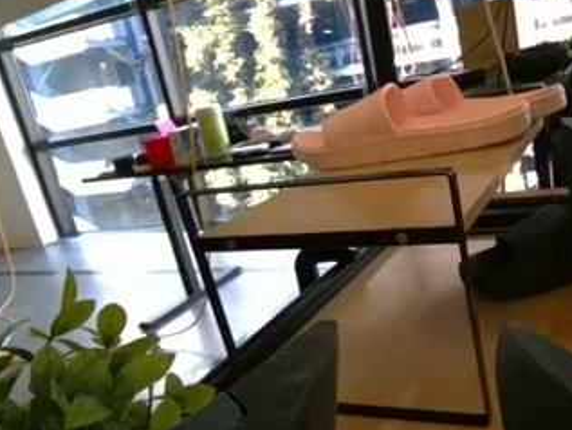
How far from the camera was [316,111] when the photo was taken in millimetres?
3275

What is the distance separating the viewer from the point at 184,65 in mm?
3622

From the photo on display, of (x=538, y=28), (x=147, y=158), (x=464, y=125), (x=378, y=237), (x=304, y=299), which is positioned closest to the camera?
(x=378, y=237)

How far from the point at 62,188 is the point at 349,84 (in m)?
2.275

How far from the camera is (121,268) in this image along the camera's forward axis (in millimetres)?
3736

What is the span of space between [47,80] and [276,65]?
1709 mm

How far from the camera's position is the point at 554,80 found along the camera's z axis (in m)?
0.995

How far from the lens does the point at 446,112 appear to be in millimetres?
608

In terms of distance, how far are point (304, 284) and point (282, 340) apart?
0.159 meters

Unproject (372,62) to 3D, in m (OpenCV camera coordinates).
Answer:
(0.200, -0.345, 1.330)

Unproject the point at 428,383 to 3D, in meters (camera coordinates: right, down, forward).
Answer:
(0.112, 0.132, 0.440)

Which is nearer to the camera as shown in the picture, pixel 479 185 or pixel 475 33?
pixel 479 185

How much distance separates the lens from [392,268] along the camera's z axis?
2.307 feet

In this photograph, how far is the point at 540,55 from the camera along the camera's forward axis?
3.333ft

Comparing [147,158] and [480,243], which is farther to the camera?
[147,158]

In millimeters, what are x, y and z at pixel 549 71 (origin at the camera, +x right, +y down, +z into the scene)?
(479, -262, 1019)

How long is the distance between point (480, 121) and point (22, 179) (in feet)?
14.255

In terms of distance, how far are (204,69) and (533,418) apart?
11.999 feet

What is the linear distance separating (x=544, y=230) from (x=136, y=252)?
3617mm

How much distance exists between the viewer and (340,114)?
1.950 feet

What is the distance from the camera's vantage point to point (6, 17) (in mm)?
4186

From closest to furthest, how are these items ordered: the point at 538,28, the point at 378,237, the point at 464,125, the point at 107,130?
the point at 378,237 < the point at 464,125 < the point at 538,28 < the point at 107,130

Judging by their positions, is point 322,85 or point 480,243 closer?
point 480,243
